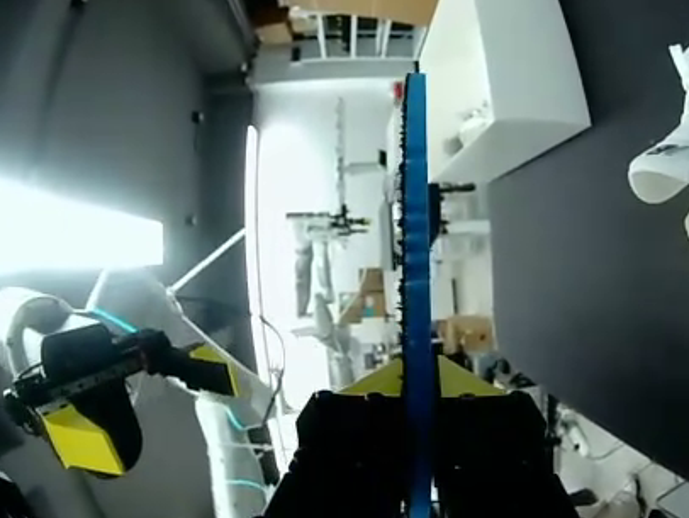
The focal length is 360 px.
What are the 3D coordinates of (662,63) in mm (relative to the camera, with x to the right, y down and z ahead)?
(295, -187, 202)

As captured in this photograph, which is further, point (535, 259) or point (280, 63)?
point (280, 63)

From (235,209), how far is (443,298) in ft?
9.736

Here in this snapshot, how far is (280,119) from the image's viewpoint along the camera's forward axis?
471.1 cm

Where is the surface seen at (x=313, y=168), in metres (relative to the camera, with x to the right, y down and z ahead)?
(-0.442, -1.181, 4.684)

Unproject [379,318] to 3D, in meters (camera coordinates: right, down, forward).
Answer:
(0.408, 0.721, 4.308)

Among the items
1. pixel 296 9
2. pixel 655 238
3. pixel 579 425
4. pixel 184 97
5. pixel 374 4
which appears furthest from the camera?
pixel 184 97

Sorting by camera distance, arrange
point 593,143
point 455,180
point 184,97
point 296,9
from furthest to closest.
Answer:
point 184,97, point 296,9, point 455,180, point 593,143

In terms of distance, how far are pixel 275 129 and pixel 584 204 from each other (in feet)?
15.848

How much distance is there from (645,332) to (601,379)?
4.48 inches

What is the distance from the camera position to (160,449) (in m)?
3.043

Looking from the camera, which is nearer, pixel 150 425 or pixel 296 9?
pixel 150 425

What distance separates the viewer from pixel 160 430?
312.6 centimetres

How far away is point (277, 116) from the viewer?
471.2cm

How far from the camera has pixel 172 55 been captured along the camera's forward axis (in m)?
3.432

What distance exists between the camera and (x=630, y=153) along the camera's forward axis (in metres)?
0.283

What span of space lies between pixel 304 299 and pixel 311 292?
54 millimetres

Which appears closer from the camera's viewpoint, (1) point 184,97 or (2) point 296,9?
(2) point 296,9

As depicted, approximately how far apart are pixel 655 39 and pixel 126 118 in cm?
387.2

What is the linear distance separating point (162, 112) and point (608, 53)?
170.20 inches

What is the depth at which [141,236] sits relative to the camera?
2075 mm

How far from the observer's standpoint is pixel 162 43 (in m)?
3.168

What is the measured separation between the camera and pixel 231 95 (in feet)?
15.378
